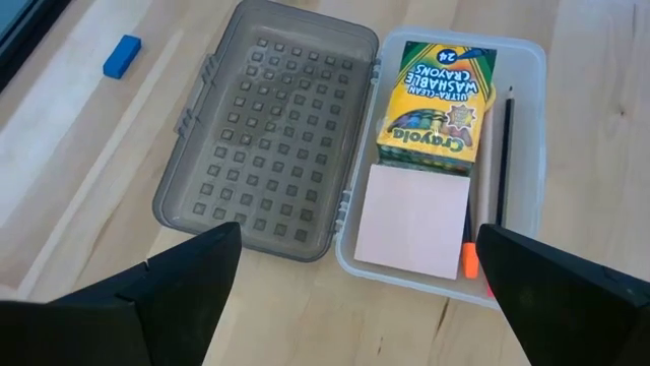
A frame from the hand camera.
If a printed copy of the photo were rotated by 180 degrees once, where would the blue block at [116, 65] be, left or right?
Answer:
Right.
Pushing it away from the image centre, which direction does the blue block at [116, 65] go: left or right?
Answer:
Left.
